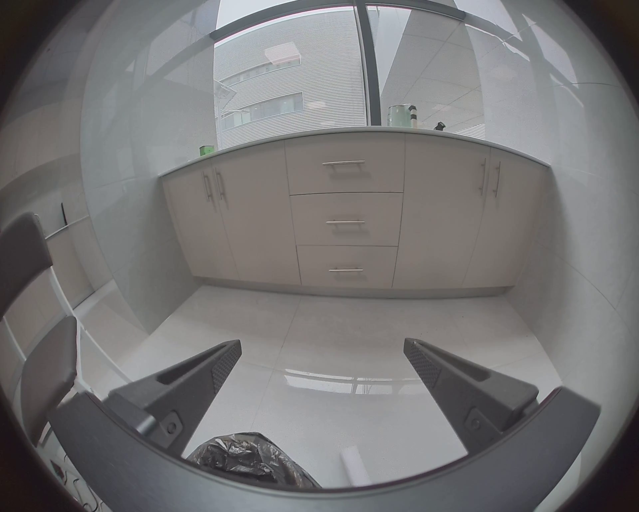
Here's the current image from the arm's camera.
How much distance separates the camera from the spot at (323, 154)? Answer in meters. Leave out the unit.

0.578

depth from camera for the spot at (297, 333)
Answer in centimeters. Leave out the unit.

73.4

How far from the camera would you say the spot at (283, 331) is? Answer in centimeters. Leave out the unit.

74.5

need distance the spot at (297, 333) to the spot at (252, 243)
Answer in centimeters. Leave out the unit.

47.4

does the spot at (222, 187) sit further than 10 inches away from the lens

yep

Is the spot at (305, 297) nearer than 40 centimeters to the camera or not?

nope

